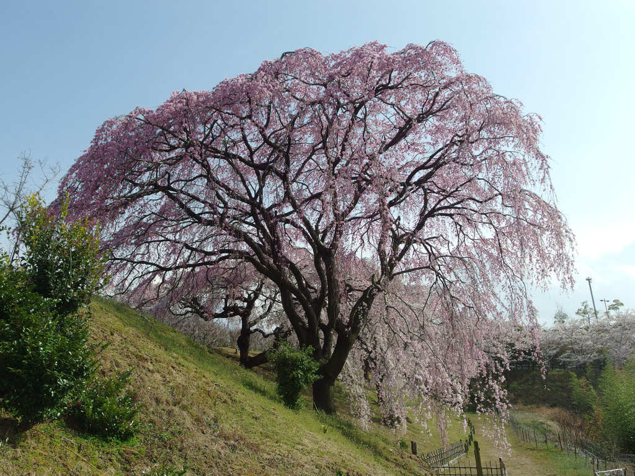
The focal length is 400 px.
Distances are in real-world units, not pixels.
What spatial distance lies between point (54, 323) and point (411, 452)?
10569mm

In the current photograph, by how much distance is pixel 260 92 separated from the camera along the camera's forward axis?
9.54m

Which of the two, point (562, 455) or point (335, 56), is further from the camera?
point (562, 455)

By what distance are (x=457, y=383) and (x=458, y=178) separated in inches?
227

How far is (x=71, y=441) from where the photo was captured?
4.50 m

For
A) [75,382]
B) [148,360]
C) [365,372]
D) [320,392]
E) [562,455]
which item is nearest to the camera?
[75,382]

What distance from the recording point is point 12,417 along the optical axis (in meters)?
4.38

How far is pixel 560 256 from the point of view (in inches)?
371

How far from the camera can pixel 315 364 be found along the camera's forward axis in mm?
9734

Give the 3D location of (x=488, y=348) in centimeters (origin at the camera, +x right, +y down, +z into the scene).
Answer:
(587, 379, 1386)

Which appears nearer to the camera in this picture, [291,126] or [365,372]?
[291,126]

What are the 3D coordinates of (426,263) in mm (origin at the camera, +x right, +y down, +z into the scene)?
(3006, 711, 11172)

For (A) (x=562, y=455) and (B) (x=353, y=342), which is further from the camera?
(A) (x=562, y=455)

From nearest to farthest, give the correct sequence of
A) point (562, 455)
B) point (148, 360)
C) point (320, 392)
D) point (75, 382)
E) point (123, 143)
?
point (75, 382)
point (148, 360)
point (123, 143)
point (320, 392)
point (562, 455)

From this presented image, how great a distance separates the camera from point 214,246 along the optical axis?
10.7 meters

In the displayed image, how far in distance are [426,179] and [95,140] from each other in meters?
8.35

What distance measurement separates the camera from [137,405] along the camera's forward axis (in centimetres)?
565

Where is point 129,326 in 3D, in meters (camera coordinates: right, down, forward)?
(-3.90, 1.83, 8.39)

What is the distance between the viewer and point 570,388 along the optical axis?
29531 millimetres

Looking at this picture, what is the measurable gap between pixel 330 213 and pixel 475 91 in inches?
192

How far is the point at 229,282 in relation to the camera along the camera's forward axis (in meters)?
14.8

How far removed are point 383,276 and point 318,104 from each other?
465 cm

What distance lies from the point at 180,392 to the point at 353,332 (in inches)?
221
